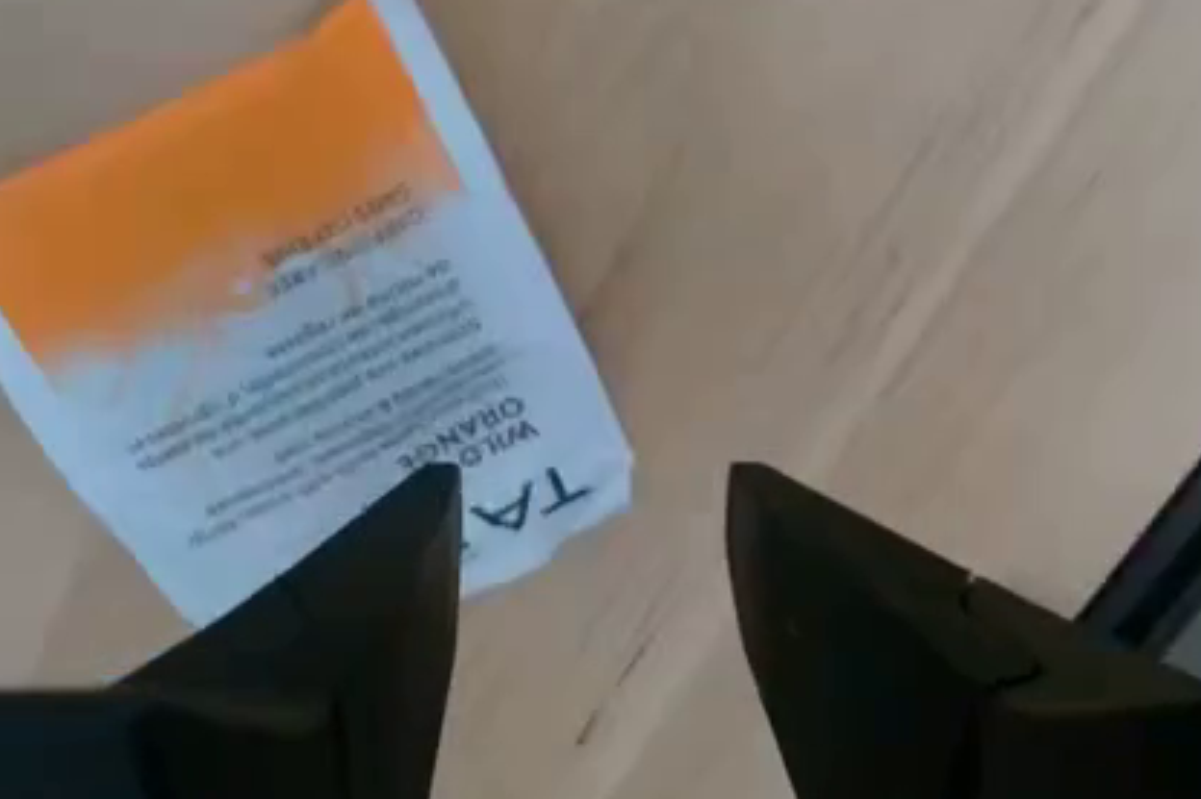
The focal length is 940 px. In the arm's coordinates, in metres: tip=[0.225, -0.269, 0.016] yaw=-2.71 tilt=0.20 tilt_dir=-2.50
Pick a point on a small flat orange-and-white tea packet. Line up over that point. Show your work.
Small flat orange-and-white tea packet: at (267, 298)
Where the gripper would land: (554, 436)
Gap right in the picture: about -0.037 m
Gap up in the picture: about 0.023 m
Picture right, in the arm's axes = (cos(yaw), sin(yaw)) = (cos(-2.71), sin(-2.71)) = (-0.908, -0.418)
Picture up, in the arm's axes = (-sin(yaw), cos(yaw)) = (0.418, -0.908)
Move = gap right * picture right + gap up * picture up = -0.037 * (-0.908, -0.418) + 0.023 * (0.418, -0.908) = (0.043, -0.005) m
New position = tip + move = (0.225, -0.269) + (0.043, -0.005) = (0.268, -0.274) m
Distance to move = sqrt(0.043^2 + (-0.005)^2) = 0.043 m
Lined up already (within 0.02 m)? 0.043 >= 0.02, so no
